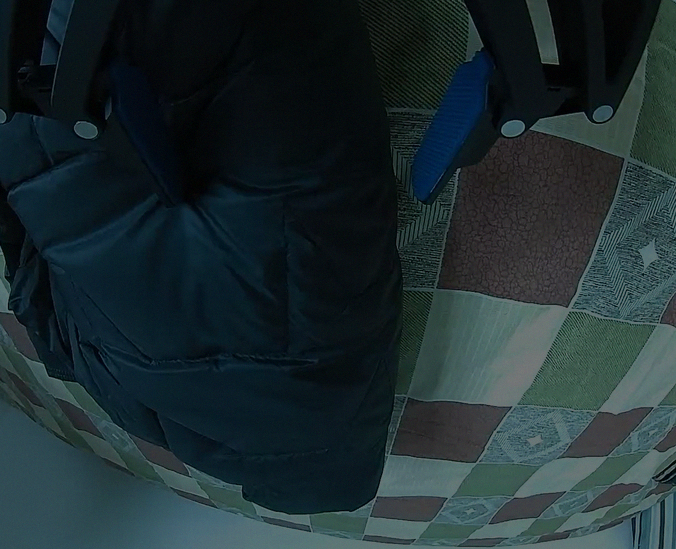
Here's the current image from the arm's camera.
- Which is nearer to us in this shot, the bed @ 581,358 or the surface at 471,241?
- Should be the surface at 471,241.
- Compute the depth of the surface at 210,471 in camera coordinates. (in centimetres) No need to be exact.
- Around 18 centimeters.
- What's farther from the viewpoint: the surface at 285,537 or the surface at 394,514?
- The surface at 285,537 is more distant.
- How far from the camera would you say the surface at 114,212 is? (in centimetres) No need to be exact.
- 10 centimeters, roughly.
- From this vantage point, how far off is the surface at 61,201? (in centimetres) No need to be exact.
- About 9 centimeters from the camera.
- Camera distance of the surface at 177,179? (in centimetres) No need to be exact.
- Looks like 9 centimeters.
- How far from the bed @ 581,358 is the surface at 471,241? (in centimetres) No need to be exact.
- It's about 15 centimeters.
